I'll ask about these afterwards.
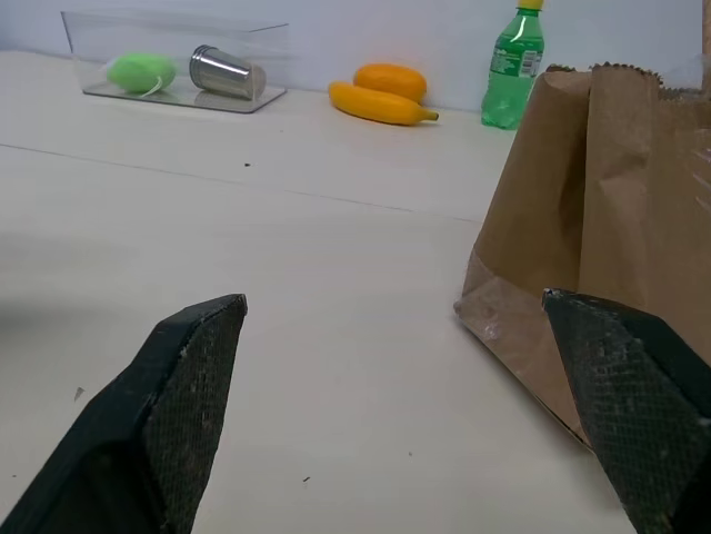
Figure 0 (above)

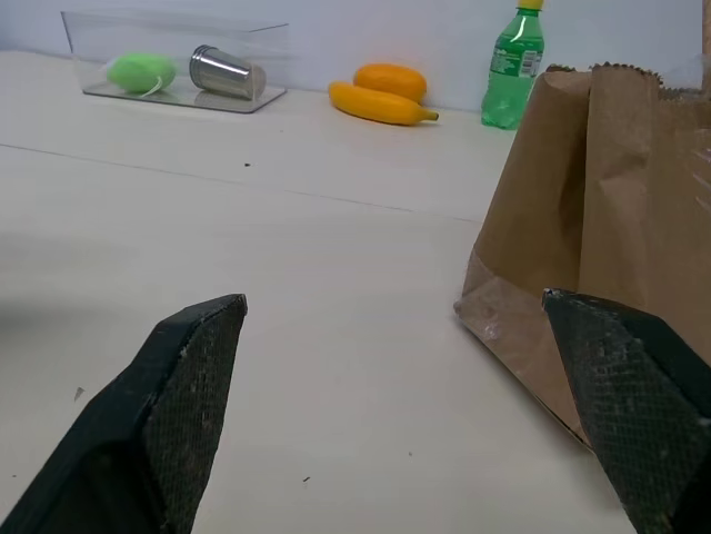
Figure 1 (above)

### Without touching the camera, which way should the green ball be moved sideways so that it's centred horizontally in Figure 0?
right

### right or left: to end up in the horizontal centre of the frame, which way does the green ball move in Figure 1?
right

